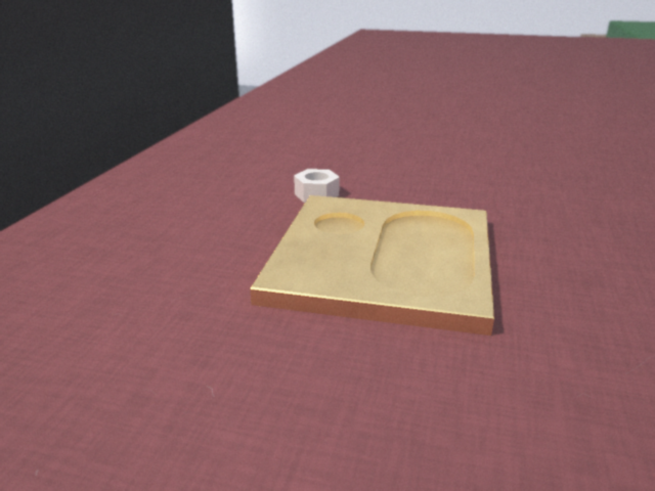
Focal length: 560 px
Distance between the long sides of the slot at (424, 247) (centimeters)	5.0
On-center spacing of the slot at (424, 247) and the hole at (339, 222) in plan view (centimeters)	5.3
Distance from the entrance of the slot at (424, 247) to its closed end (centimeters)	0.3
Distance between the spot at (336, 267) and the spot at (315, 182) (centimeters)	10.2
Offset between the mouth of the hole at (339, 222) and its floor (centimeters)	0.3
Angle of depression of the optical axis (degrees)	28
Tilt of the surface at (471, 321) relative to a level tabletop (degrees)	90
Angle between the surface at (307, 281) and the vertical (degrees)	90
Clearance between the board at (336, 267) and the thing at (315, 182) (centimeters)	0.9
